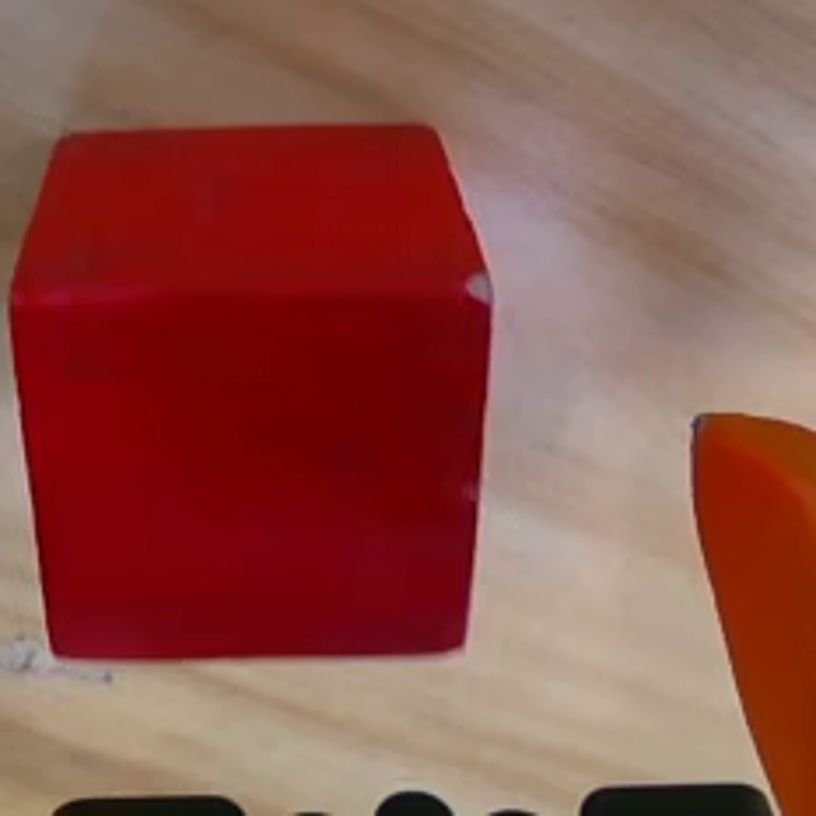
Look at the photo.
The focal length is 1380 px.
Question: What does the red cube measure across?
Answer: 3.9 centimetres

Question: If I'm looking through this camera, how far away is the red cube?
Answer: 11.3 centimetres

